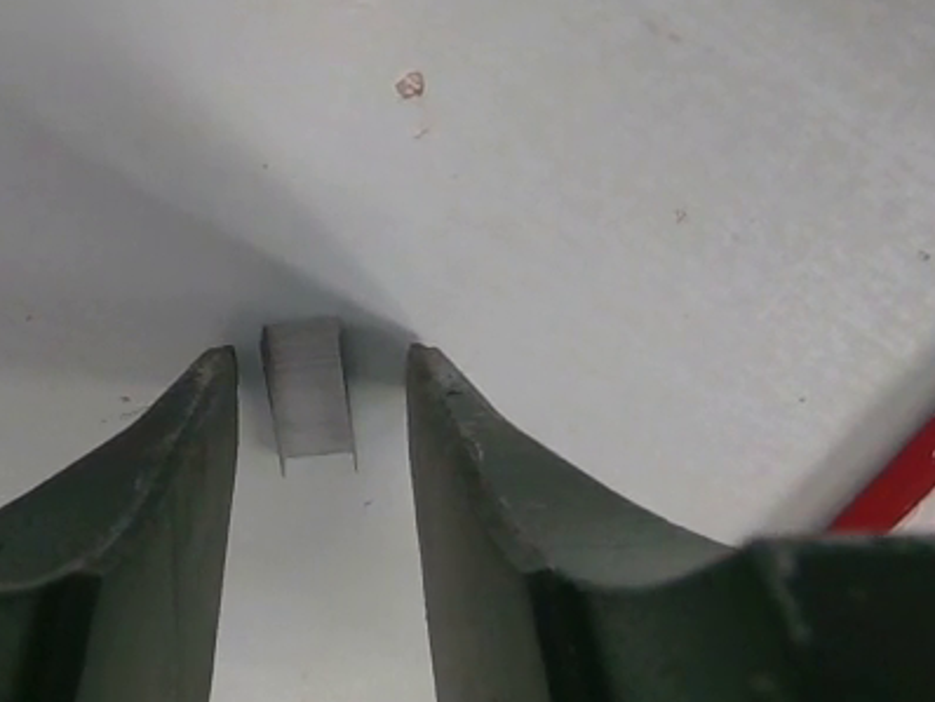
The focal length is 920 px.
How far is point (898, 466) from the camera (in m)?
0.159
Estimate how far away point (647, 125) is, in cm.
14.0
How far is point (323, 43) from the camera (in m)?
0.136
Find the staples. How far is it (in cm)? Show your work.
Position in the image: (311, 390)
Edge pixels: (269, 401), (346, 392)
Size in pixels = √((346 − 269)² + (401 − 392)²) = 78 px
Real size ≈ 1.3 cm
Depth = focal length × real size ÷ size in pixels = 920 × 1.3 ÷ 78 = 15.3 cm
